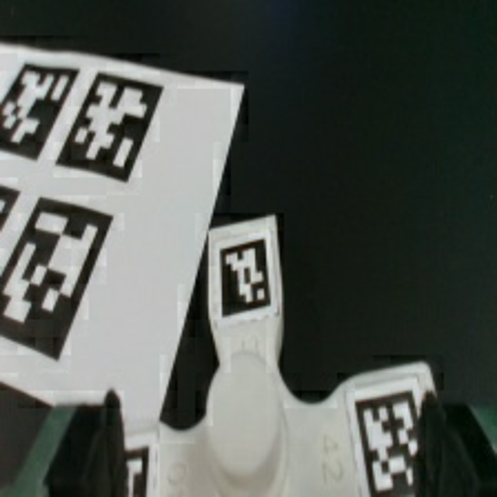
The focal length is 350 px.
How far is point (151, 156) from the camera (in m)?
0.198
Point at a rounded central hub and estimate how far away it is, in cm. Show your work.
Pixel: (245, 433)
Opposite edges: (209, 424), (282, 424)
Apparent size = 282 - 209 = 73 px
True size ≈ 2.0 cm
Depth = focal length × true size / apparent size = 350 × 2.0 / 73 = 9.6 cm
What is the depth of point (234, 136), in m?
0.198
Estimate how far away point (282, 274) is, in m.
0.160
